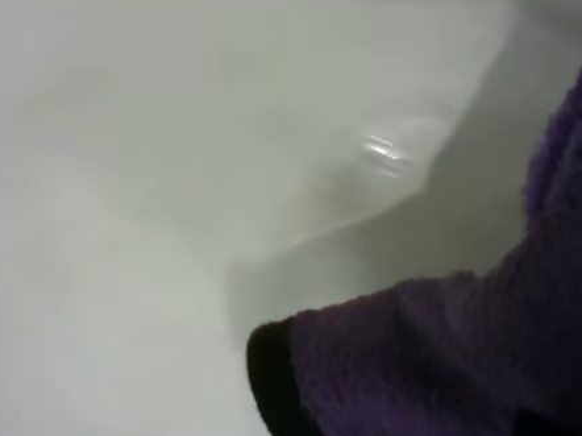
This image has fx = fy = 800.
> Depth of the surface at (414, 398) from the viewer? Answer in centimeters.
10.8
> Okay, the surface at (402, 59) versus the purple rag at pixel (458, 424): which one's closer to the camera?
purple rag at pixel (458, 424)
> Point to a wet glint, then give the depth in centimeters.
(390, 149), 17.1 centimetres
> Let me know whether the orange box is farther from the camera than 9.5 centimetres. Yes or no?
Not in view.
